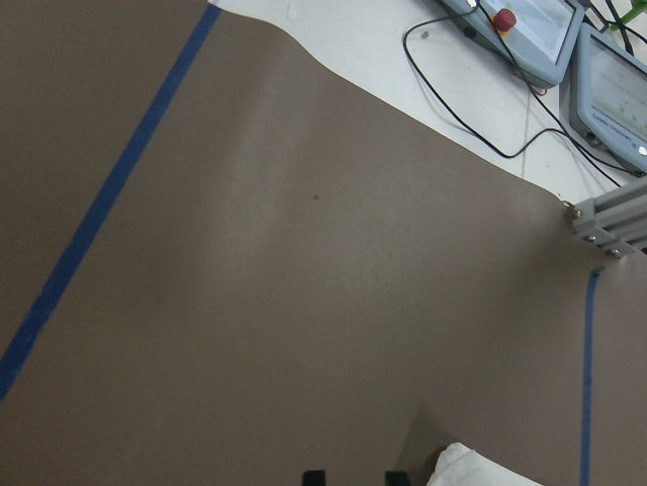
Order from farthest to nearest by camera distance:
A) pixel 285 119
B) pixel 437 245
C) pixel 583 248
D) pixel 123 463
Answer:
pixel 583 248 > pixel 437 245 > pixel 285 119 > pixel 123 463

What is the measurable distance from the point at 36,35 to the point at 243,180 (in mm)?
135

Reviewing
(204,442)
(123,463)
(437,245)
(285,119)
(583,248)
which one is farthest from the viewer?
(583,248)

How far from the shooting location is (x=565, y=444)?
414 mm

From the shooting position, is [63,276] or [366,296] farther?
[366,296]

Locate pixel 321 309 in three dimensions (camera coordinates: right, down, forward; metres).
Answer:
(-0.001, 0.042, 0.315)

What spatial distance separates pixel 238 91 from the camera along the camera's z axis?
1.013ft

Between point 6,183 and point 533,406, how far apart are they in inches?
16.28

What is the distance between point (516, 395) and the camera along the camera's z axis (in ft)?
1.293

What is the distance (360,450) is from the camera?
31.1cm

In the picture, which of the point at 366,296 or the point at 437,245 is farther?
the point at 437,245

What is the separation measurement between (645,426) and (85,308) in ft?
1.749

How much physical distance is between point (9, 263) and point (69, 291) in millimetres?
30

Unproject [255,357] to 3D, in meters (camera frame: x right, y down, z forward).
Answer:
(-0.042, 0.068, 0.286)

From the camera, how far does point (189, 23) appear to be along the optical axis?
0.981 feet

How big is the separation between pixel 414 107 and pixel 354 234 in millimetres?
129

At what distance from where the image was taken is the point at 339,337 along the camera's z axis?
1.042 ft

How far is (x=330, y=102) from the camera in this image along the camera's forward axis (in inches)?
13.62

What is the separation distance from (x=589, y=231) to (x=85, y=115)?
0.457 metres

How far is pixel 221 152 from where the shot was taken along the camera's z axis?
0.297 m

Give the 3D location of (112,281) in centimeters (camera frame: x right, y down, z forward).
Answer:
(-11.3, 1.9, 25.3)

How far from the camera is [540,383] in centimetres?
41.1

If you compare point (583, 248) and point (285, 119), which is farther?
point (583, 248)
